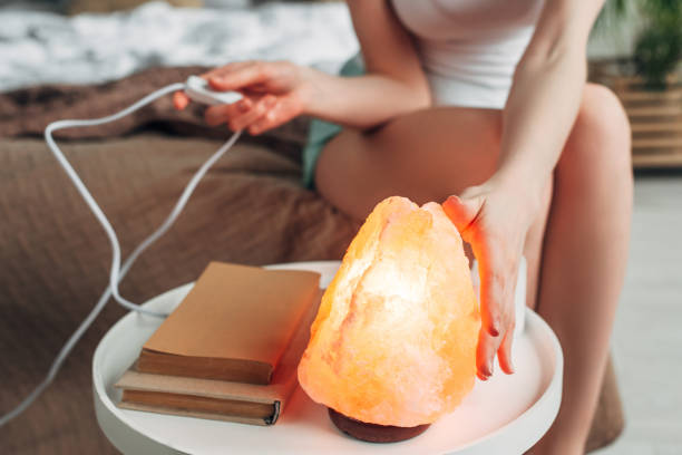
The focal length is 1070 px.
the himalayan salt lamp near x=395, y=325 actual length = 7.6 inches
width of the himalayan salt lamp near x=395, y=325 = 5.1 inches
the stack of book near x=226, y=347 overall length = 8.1 inches
